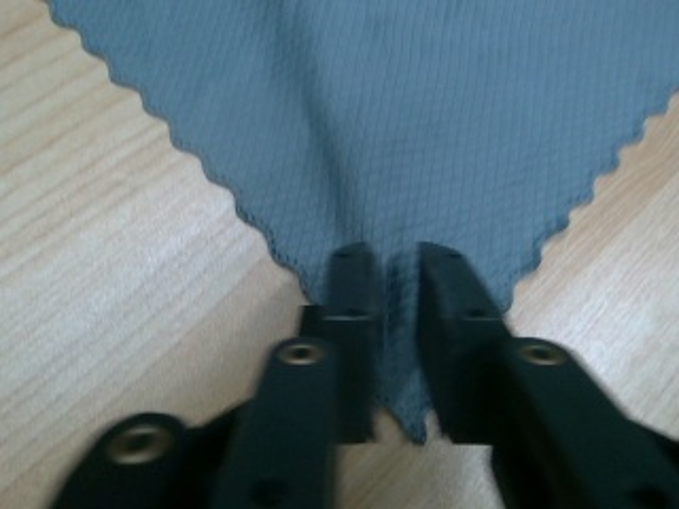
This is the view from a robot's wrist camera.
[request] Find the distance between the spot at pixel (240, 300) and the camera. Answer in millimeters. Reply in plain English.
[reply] It's roughly 111 mm from the lens.
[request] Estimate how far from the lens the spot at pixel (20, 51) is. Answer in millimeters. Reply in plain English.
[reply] Approximately 130 mm.
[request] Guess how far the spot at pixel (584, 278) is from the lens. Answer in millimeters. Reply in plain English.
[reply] Close to 116 mm.
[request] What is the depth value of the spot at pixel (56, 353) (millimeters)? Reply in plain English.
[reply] 106 mm or so.
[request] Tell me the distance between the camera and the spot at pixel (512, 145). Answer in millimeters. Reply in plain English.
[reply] That's 111 mm.
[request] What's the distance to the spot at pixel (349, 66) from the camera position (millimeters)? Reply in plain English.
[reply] 116 mm.
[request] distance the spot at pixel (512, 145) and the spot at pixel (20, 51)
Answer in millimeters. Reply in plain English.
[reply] 137 mm
